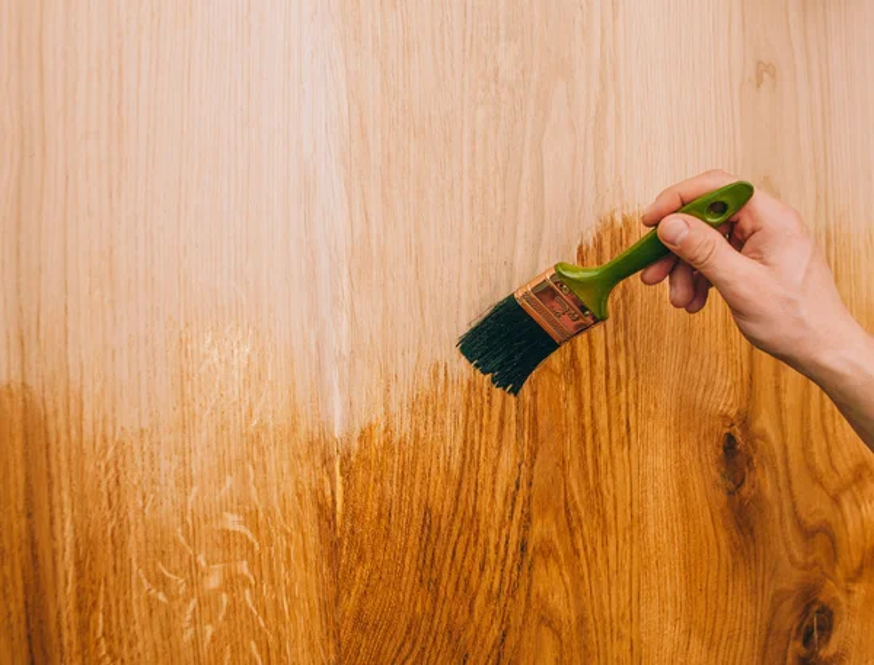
What's the paintbrush seen at (571, 301)'s width? I need it in centimeters. A rough figure will do.
=> 4 cm
Tell me how far into the scene the green brush handle seen at (648, 248) sits, measured from the camera. I need it in centimeters. A rough figure will do.
=> 55 cm
Do you think the green brush handle seen at (648, 248) or the paintbrush seen at (571, 301) is bigger in real life?
=> the paintbrush
